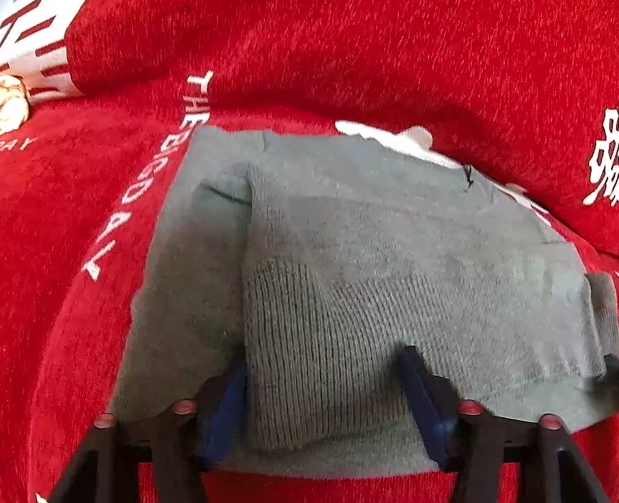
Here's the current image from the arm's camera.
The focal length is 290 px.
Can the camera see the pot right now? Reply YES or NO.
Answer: NO
distance from camera to the spot at pixel 96,191?
Answer: It's roughly 20.1 centimetres from the lens.
Locate a red cover and estimate the distance from the camera (centimetres). If something is missing from the image, reply 'None'.
Answer: 372,51, 21.0 centimetres
